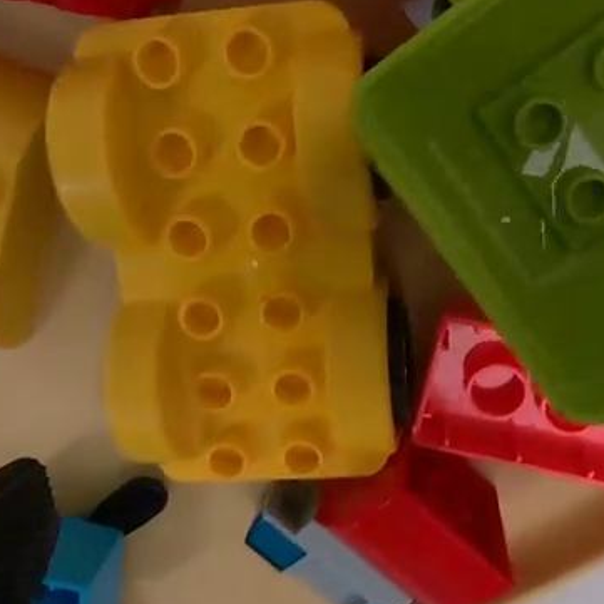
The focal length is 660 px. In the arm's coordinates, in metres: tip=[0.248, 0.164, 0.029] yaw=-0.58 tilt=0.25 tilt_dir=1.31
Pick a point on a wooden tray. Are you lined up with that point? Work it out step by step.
Wooden tray: at (193, 542)
Going straight down, the gripper lands at: (381, 394)
Error right in the picture ≈ -0.052 m
Error up in the picture ≈ -0.059 m
Picture right, in the arm's axes = (cos(yaw), sin(yaw)) = (cos(-0.58), sin(-0.58)) = (0.836, -0.548)
Picture up, in the arm's axes = (-sin(yaw), cos(yaw)) = (0.548, 0.836)
Move = error right * picture right + error up * picture up = -0.052 * (0.836, -0.548) + (-0.059) * (0.548, 0.836) = (-0.076, -0.021) m
Goal = tip + move = (0.248, 0.164) + (-0.076, -0.021) = (0.172, 0.143) m
Length of the move = sqrt((-0.076)^2 + (-0.021)^2) = 0.079 m
Lined up (within 0.02 m)? 0.079 >= 0.02, so no
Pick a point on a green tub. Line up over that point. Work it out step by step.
Green tub: at (594, 307)
Going straight down, the gripper lands at: (381, 394)
Error right in the picture ≈ 0.038 m
Error up in the picture ≈ 0.021 m
Picture right, in the arm's axes = (cos(yaw), sin(yaw)) = (cos(-0.58), sin(-0.58)) = (0.836, -0.548)
Picture up, in the arm's axes = (-sin(yaw), cos(yaw)) = (0.548, 0.836)
Move = error right * picture right + error up * picture up = 0.038 * (0.836, -0.548) + 0.021 * (0.548, 0.836) = (0.043, -0.003) m
Goal = tip + move = (0.248, 0.164) + (0.043, -0.003) = (0.291, 0.161) m
Length of the move = sqrt(0.043^2 + (-0.003)^2) = 0.043 m
Lined up already (within 0.02 m)? 0.043 >= 0.02, so no
